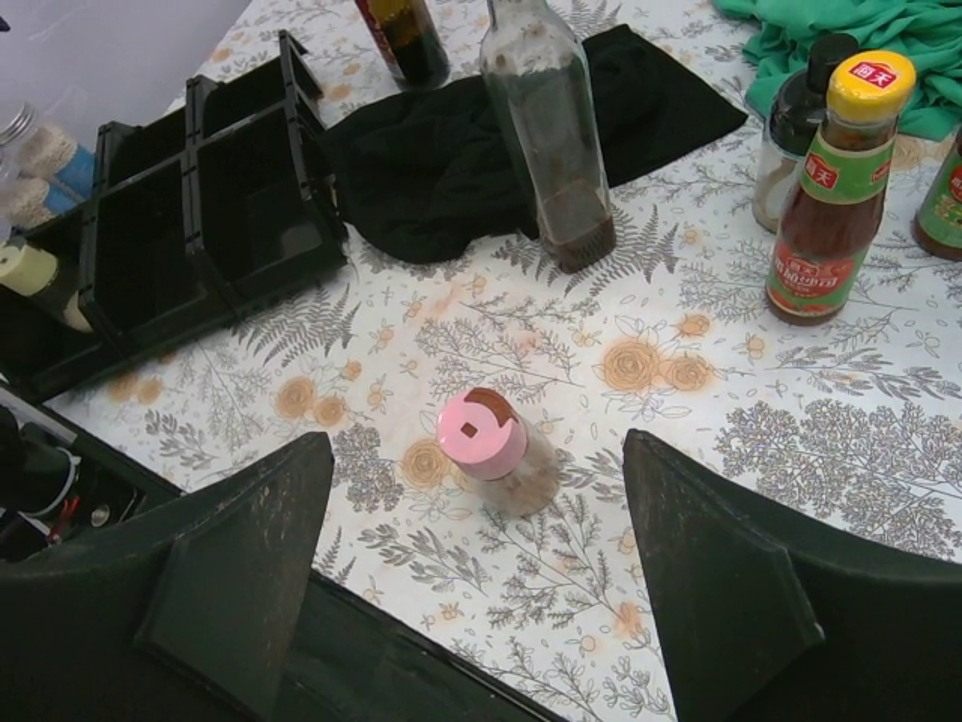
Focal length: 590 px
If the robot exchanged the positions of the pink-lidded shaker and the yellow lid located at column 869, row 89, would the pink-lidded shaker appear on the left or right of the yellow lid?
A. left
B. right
B

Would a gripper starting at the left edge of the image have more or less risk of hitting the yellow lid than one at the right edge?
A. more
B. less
B

